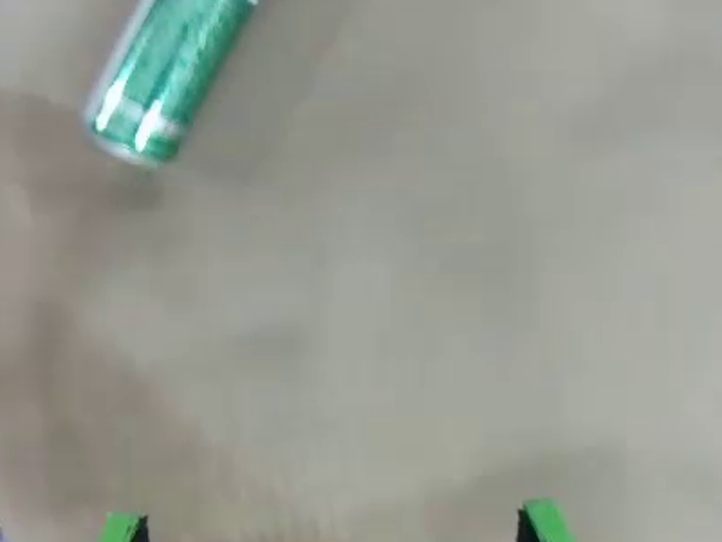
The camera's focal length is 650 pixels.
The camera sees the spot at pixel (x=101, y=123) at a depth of twenty-nine centimetres.
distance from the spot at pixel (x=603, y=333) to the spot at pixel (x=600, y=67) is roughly fourteen centimetres
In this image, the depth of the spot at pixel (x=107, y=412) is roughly thirty-seven centimetres.
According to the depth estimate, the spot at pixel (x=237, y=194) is thirty-four centimetres from the camera.
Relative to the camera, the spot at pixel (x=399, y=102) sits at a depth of thirty-three centimetres.
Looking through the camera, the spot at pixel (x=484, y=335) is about thirty-four centimetres away.
